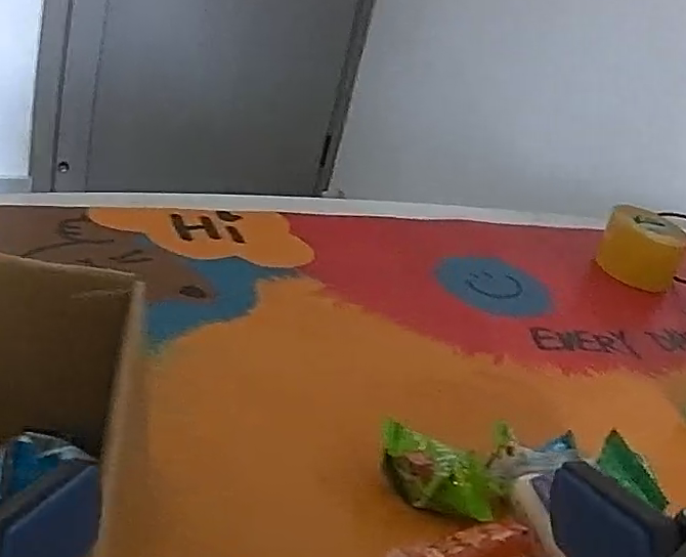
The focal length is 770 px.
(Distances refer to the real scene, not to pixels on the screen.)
Pixel column 294, row 537 and pixel column 144, row 49 sit about 1758 mm from each other.
The estimated depth of pixel column 294, row 537 from the camera is 323 mm.
Pixel column 231, row 339 lies at roughly 444 mm from the camera.
Between pixel column 266, row 125 and pixel column 33, row 461, the object deeper in the scene is pixel column 266, row 125.
Measured point to point, pixel column 231, row 339 and pixel column 86, row 312 are 164 mm apart.
